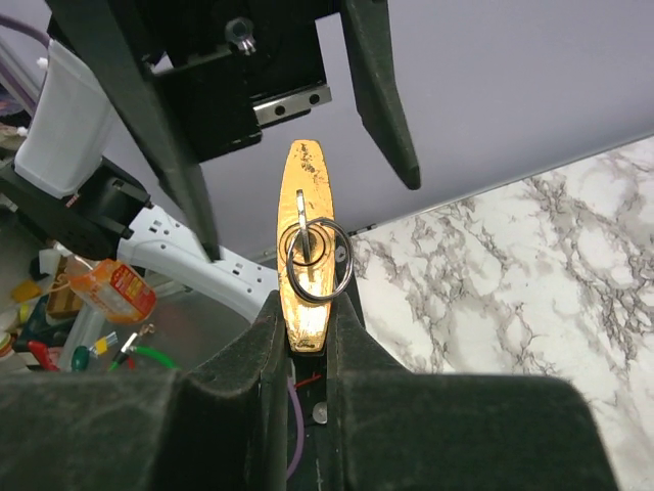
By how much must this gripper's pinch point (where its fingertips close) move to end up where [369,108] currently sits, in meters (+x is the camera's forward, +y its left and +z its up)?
(0.035, -0.024, 0.083)

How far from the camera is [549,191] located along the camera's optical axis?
0.673 metres

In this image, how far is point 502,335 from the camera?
1.725ft

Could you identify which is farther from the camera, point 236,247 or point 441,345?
point 236,247

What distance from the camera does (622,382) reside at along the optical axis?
0.439 metres

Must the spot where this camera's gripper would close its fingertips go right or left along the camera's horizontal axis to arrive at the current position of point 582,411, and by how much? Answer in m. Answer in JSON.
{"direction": "right", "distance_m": 0.026}

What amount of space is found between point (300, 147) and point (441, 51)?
57.8 cm

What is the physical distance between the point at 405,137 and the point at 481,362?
0.429 meters

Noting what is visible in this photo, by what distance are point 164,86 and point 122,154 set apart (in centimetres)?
54.6

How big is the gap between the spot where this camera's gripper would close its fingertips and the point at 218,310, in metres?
0.633

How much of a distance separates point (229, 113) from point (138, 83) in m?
0.054

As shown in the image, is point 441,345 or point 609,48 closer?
point 441,345

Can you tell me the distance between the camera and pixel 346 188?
0.754 m

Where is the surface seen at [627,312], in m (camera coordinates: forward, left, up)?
(0.490, -0.369, -0.080)

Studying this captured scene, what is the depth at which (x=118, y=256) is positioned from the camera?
45.4cm

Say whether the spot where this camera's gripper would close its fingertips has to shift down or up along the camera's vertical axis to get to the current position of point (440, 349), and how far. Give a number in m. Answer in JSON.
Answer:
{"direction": "down", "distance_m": 0.118}

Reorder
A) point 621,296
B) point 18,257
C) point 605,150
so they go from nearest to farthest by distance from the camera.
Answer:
point 621,296, point 605,150, point 18,257

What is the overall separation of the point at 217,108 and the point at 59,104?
0.200m

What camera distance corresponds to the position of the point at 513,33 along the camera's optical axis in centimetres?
60.4

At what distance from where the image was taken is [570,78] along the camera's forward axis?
0.659 metres

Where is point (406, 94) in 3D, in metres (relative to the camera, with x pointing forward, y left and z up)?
(0.646, -0.124, 0.247)

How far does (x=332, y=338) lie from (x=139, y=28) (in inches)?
6.08

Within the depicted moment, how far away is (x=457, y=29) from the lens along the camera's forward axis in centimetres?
59.0

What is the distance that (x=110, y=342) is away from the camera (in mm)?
776

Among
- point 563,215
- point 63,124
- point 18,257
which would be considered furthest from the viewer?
point 18,257

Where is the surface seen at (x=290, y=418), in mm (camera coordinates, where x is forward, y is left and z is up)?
(538, 52, -230)

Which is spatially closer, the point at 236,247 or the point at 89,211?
the point at 89,211
